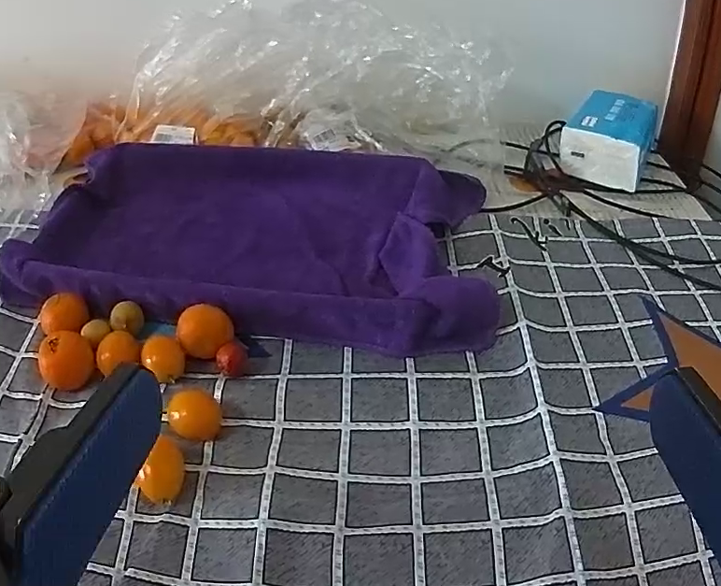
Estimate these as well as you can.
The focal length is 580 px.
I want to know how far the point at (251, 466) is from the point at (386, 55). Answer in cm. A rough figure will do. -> approximately 43 centimeters
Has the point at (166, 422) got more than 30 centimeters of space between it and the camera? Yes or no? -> yes
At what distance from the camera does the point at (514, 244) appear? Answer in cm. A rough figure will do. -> approximately 49 centimeters
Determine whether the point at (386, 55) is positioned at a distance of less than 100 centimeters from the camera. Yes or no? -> yes
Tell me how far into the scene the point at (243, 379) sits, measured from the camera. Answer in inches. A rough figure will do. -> approximately 15 inches
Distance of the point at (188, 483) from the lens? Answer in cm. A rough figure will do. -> approximately 32 centimeters
